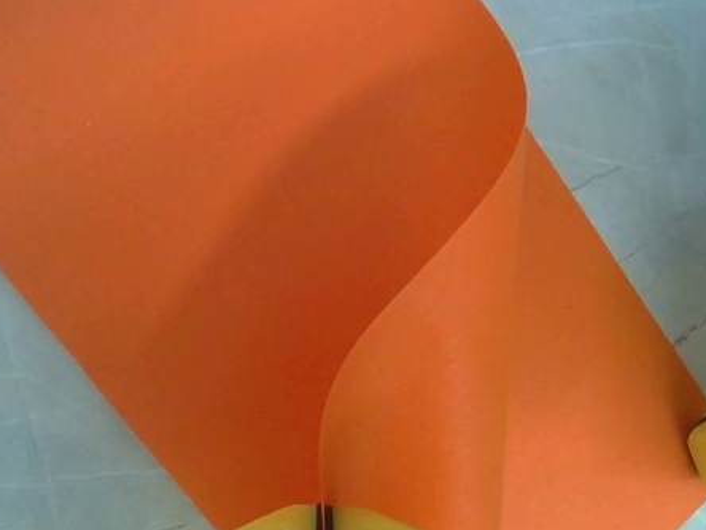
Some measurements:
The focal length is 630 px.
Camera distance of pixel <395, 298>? 11.8 cm from the camera.
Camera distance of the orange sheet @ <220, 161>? 11.2 cm from the camera.
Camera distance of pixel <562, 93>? 13.1 cm from the camera.
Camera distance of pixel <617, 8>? 13.6 cm from the camera.
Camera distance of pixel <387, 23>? 12.2 cm from the camera.
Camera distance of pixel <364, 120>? 11.9 cm from the camera.
